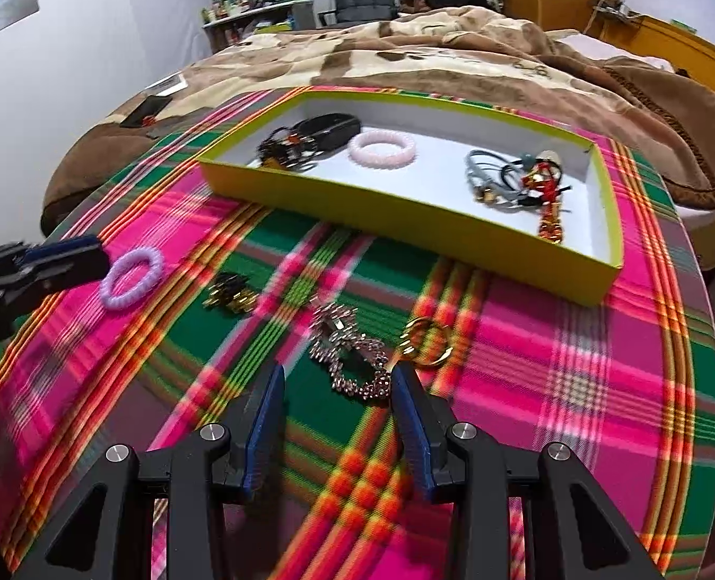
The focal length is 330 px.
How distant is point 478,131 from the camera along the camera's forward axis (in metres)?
0.239

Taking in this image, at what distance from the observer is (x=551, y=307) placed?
0.145m

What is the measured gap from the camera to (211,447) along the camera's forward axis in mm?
68

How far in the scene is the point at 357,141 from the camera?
24.7 cm

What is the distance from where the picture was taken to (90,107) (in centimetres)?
110.5

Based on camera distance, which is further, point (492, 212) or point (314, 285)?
point (492, 212)

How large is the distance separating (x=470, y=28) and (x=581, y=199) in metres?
1.178

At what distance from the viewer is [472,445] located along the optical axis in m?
0.073

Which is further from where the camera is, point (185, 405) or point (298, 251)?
point (298, 251)

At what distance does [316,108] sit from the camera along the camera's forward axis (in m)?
0.295

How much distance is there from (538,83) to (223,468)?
32.12 inches

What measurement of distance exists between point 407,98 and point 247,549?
326 millimetres

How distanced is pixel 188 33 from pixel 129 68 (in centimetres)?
60.7

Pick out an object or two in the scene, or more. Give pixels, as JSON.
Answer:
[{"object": "sparkly silver chain bracelet", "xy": [354, 357]}]

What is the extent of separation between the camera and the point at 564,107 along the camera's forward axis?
1.465 feet

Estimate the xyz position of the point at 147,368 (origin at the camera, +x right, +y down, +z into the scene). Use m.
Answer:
(-0.109, 0.042, 0.141)

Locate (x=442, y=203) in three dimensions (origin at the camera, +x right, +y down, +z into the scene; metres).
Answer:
(0.054, -0.055, 0.198)

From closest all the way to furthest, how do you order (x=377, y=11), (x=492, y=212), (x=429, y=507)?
(x=429, y=507)
(x=492, y=212)
(x=377, y=11)
